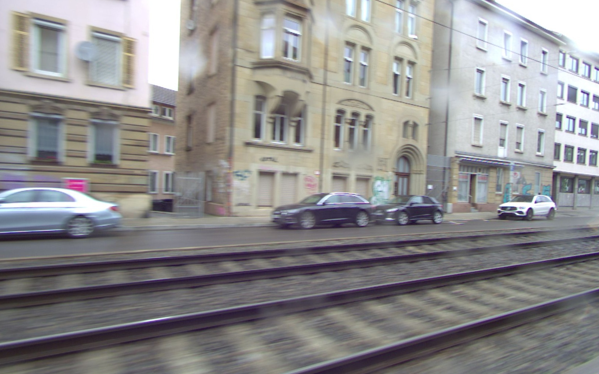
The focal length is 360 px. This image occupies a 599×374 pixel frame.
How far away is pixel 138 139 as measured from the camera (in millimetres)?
14632

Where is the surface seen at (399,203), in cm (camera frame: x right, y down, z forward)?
(483, 77, 1749)

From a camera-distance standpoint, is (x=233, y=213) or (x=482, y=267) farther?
(x=233, y=213)

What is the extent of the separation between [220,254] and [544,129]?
1385 inches

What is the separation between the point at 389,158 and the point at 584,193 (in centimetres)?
3362

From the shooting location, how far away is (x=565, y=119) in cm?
3940

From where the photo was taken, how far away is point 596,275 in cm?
700

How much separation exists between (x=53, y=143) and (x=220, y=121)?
22.9 ft

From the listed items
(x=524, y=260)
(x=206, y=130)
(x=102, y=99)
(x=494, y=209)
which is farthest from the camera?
(x=494, y=209)

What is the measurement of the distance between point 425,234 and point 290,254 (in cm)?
470

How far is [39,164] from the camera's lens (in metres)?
12.9

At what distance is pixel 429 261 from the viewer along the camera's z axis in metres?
7.37

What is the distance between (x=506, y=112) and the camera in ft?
95.8

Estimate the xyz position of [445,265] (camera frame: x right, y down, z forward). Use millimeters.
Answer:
(2810, 1457, 7010)

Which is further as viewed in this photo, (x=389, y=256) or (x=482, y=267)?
(x=389, y=256)

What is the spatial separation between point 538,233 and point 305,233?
8709 millimetres

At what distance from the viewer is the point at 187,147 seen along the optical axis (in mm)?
22516

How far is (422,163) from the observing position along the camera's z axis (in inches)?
939

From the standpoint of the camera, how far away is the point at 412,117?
23.2m

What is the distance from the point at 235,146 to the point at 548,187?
3588 centimetres

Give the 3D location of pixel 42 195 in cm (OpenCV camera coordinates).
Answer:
(-709, 24, 979)

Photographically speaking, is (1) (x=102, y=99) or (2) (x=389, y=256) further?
(1) (x=102, y=99)

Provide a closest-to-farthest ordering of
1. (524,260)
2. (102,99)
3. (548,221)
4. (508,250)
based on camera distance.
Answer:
(524,260), (508,250), (102,99), (548,221)
